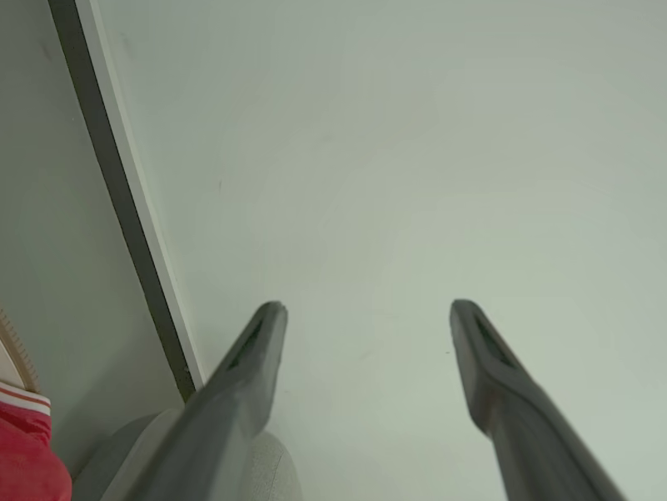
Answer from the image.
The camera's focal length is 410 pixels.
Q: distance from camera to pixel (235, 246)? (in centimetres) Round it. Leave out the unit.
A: 73
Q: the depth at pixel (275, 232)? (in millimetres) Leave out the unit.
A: 706
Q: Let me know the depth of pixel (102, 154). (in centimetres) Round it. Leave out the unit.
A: 68
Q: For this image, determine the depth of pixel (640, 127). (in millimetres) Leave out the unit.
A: 537
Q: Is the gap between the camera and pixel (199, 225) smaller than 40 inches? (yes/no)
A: yes
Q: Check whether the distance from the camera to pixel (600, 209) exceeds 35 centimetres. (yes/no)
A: yes
